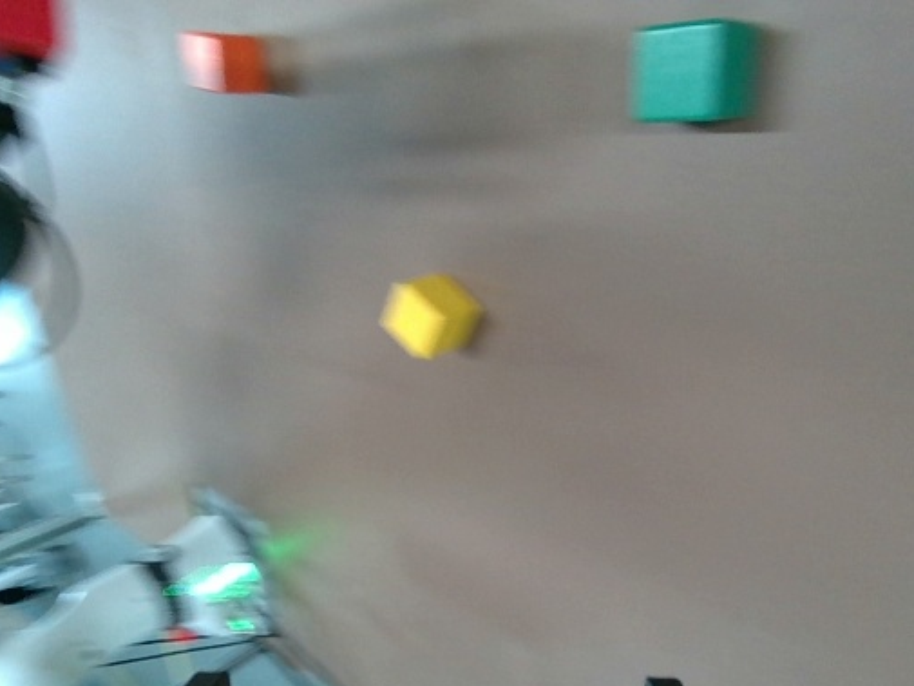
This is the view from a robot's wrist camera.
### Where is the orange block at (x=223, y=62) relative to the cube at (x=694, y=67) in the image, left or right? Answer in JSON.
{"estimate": "left"}

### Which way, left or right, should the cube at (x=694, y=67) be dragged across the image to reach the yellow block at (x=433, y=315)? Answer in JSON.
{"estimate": "left"}

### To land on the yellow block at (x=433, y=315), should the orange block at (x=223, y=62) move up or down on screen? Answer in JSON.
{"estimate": "down"}

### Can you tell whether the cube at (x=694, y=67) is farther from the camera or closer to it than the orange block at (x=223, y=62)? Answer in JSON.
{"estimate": "closer"}

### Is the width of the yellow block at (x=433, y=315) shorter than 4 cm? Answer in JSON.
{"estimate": false}

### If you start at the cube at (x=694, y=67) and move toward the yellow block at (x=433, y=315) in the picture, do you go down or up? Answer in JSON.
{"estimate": "down"}

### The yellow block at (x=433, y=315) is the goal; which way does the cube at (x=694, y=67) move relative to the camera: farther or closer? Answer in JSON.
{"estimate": "farther"}

